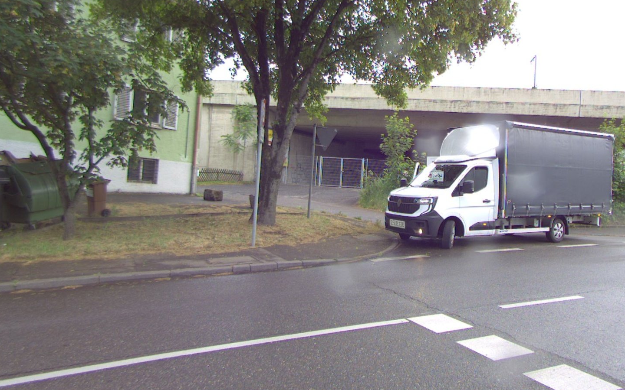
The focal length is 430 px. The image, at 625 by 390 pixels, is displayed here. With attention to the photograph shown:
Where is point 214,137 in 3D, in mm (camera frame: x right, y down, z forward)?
(-7403, -4256, 33269)

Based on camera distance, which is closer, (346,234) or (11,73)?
(11,73)

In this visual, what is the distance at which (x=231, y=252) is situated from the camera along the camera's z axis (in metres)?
8.75

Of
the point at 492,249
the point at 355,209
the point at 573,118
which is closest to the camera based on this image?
the point at 492,249

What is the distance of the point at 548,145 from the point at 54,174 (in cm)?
1228

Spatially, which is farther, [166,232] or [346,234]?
[346,234]

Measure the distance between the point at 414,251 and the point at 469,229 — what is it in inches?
89.4

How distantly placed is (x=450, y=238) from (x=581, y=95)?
23.0 meters

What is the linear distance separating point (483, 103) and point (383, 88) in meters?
16.4

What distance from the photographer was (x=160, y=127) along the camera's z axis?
58.1 feet

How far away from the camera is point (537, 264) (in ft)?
25.7

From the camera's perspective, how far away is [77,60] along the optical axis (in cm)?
686

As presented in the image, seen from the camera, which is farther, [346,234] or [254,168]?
[346,234]

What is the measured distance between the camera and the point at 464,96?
28598 mm

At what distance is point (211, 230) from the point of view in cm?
1036

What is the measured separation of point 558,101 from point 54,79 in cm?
2909

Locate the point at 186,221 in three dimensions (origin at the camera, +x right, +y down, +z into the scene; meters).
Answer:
(-3.15, 0.65, 11.16)

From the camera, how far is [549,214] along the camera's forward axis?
39.6 feet

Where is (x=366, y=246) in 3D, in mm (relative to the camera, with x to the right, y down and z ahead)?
(1256, 1162, 9900)

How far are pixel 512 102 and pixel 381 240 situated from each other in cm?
2210

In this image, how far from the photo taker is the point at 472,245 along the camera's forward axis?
10.5 metres

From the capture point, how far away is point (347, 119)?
33176 millimetres

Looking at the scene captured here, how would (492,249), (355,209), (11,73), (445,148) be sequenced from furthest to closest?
(355,209)
(445,148)
(492,249)
(11,73)
